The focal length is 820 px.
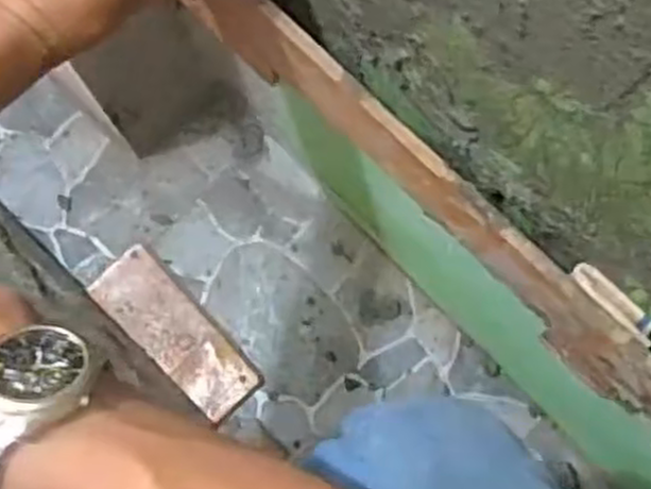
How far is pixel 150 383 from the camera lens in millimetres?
769

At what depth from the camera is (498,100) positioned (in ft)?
1.331

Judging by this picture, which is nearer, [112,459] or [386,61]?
[112,459]

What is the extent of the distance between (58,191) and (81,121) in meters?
0.078

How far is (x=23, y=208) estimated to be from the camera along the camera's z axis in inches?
32.83

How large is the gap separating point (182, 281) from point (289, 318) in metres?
0.113

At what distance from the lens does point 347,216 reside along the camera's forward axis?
79.1 cm

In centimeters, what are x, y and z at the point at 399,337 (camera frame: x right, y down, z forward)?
(7.1, 8.8, 77.7)

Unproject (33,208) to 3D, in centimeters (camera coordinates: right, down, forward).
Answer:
(-29.7, -3.6, 83.2)

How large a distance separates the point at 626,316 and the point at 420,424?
14.7 cm

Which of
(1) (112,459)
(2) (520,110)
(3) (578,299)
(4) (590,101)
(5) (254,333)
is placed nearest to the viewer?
(1) (112,459)

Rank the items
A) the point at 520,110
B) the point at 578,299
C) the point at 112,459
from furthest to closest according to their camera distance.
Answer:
1. the point at 578,299
2. the point at 520,110
3. the point at 112,459

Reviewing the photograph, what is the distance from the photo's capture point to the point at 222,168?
830 millimetres

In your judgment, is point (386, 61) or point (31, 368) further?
point (386, 61)

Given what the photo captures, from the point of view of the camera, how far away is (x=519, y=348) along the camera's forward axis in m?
0.742

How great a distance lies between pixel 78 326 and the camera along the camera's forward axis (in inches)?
30.64

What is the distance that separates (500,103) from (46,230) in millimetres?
564

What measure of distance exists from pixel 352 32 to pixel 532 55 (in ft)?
0.504

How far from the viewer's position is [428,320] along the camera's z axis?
0.779 m

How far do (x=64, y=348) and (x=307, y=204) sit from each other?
54.0 centimetres

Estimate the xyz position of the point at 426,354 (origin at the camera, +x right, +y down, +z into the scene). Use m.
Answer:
(0.095, 0.104, 0.772)

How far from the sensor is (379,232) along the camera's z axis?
758mm

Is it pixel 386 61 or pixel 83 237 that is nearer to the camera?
pixel 386 61
